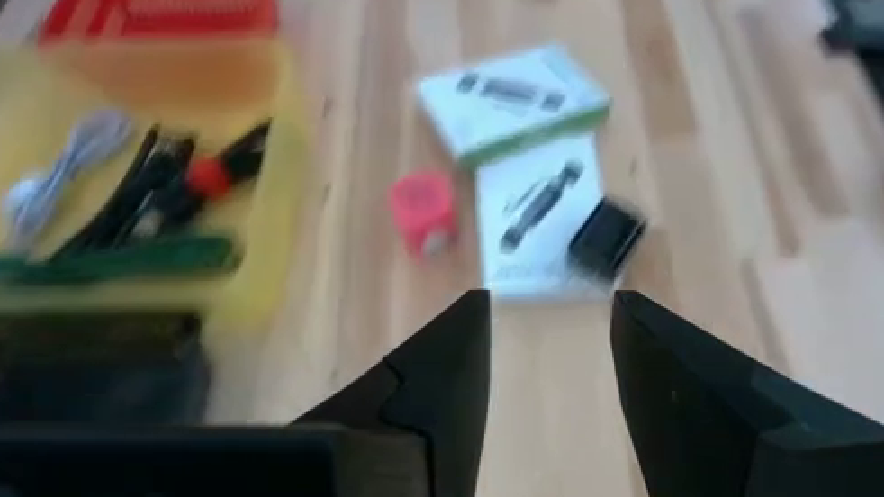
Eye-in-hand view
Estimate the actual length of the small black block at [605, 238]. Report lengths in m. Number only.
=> 0.043
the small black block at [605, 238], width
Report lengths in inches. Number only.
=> 1.2
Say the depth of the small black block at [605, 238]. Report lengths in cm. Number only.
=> 33.3
